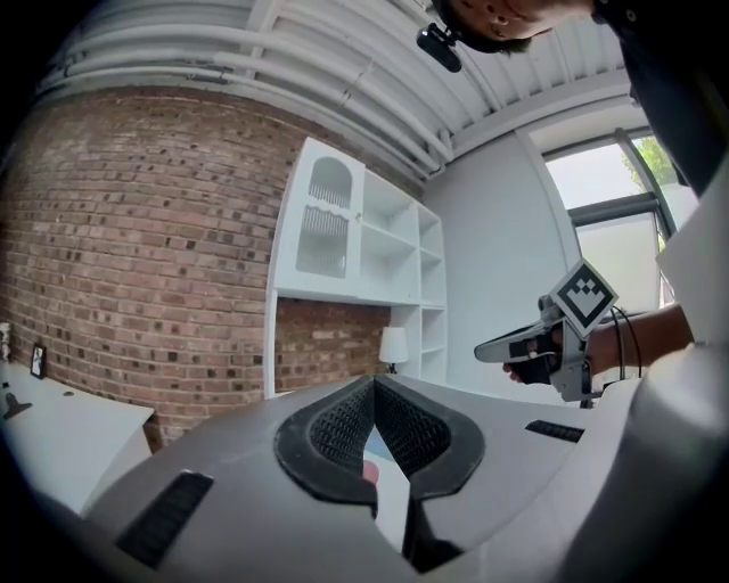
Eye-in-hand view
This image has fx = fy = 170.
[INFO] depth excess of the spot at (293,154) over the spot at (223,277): 222 mm
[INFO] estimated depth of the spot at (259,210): 723 mm
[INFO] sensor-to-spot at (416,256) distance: 939 mm
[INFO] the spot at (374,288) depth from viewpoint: 1022 mm
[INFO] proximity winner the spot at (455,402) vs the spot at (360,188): the spot at (455,402)
